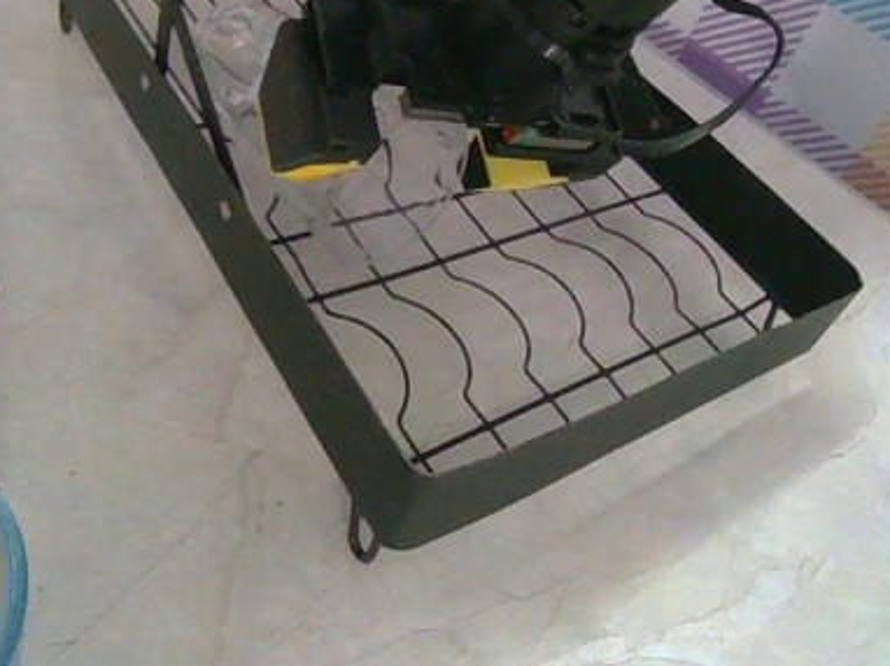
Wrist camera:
Depth-wise, along the approach, the rack at pixel (469, 348) lies in front of the fingers by 30 cm.
